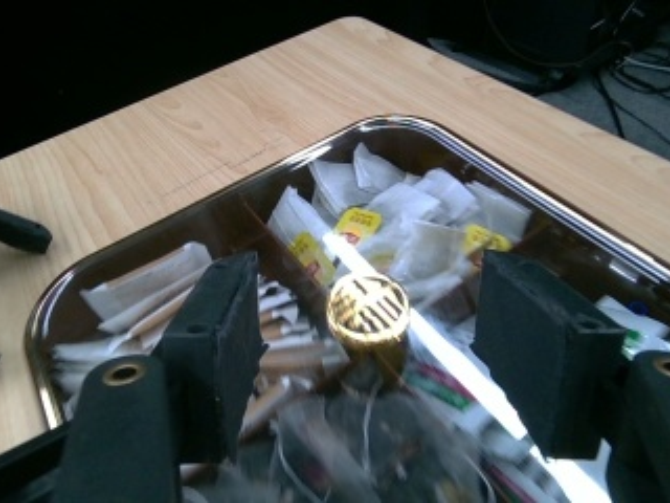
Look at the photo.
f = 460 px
Q1. From the camera's point of view, which is nearer: the spot at pixel (130, 300) or the spot at pixel (524, 376)?
A1. spot at pixel (524, 376)

Q2. Compare the depth of the spot at pixel (271, 91) and the spot at pixel (522, 200). Which is farther?
A2. spot at pixel (271, 91)

Q3. Let me check the distance from the spot at pixel (86, 139) to the spot at pixel (564, 22). [centimeters] No need to be exact. Digits only.
A3. 154

Q4. Which one is deeper in the image, the spot at pixel (564, 22) or the spot at pixel (616, 273)?
A4. spot at pixel (564, 22)

Q5. depth of the spot at pixel (86, 139)
[centimeters] No need to be exact. Digits only.
A5. 42

Q6. How far is it from the spot at pixel (130, 300) over to the spot at pixel (616, 273) (centimeters)? No need to be exact. Digits only.
A6. 25

